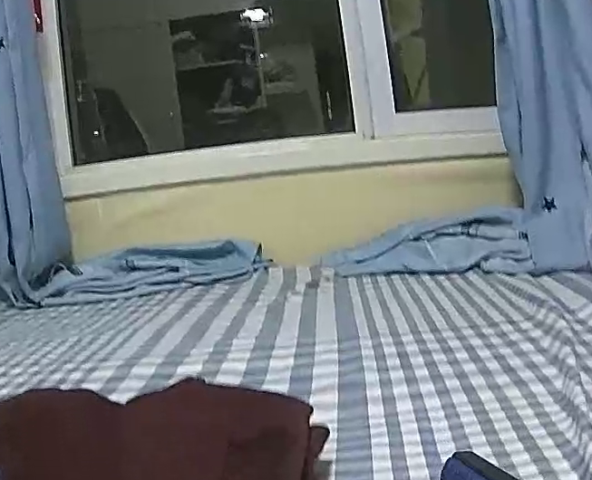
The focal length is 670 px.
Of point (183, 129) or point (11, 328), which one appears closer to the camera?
point (11, 328)

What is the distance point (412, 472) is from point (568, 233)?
92.2 cm

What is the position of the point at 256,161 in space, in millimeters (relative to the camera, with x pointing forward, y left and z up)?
(1658, 96, 193)

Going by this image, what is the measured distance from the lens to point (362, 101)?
1716 mm

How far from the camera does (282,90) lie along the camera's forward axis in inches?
68.97

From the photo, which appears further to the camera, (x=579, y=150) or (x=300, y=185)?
(x=300, y=185)

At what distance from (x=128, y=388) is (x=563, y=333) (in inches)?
22.07

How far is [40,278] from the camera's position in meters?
1.517

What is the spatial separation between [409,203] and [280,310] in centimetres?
58.5

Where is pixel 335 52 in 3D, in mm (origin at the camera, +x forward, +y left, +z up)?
(1740, -111, 495)

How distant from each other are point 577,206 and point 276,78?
83.9 centimetres

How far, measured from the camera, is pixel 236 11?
1742 mm

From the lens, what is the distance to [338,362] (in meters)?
0.855

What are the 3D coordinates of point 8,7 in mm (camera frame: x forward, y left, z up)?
(1457, 672, 572)

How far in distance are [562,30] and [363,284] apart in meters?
0.711

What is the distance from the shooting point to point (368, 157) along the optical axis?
165.0 centimetres

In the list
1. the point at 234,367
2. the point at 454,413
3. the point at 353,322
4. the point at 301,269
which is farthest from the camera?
the point at 301,269

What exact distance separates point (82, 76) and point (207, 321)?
94.2 cm

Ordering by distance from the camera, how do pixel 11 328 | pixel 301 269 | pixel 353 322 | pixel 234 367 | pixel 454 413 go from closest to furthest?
pixel 454 413 < pixel 234 367 < pixel 353 322 < pixel 11 328 < pixel 301 269

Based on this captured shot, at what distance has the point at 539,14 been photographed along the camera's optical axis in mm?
1382

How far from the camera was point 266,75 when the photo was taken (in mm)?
1752

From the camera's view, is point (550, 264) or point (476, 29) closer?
point (550, 264)

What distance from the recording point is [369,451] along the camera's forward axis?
0.587m
